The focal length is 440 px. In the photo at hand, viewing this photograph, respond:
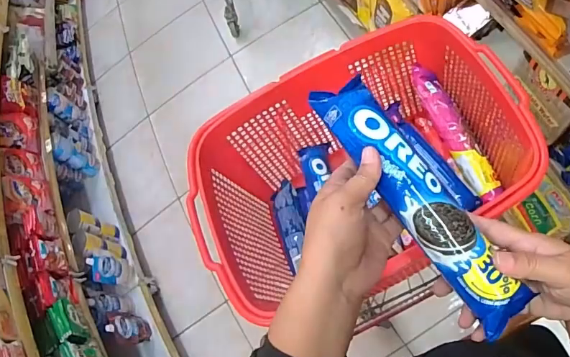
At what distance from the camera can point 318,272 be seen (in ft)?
0.912

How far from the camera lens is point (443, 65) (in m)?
0.571

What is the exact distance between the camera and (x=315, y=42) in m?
1.404

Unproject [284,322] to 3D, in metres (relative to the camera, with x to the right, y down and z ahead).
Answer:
(-0.004, 0.094, 0.285)

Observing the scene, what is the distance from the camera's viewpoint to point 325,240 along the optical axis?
11.10 inches

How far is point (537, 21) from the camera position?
501mm

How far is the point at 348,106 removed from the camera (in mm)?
328

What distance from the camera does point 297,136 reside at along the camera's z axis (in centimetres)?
65.0

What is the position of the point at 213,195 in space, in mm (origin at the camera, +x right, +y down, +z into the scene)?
(-91, 20, 553)

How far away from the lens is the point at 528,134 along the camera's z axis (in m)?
0.418

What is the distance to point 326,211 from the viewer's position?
290 millimetres
